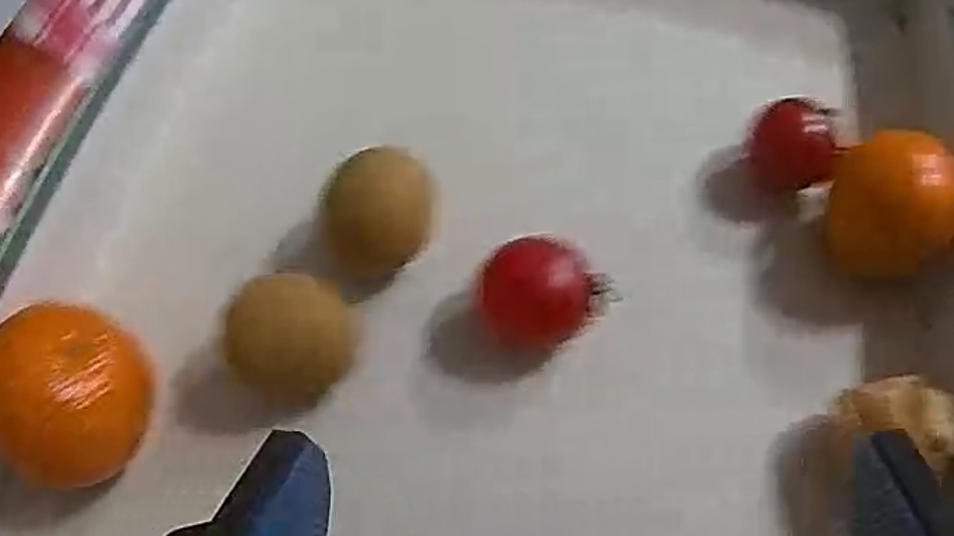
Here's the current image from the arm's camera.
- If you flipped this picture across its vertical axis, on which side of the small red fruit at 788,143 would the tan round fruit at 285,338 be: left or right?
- Right
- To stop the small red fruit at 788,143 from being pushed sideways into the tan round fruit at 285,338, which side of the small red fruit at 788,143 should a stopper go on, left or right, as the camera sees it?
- Left
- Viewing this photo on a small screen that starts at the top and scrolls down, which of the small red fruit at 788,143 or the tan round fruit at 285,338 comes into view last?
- The tan round fruit
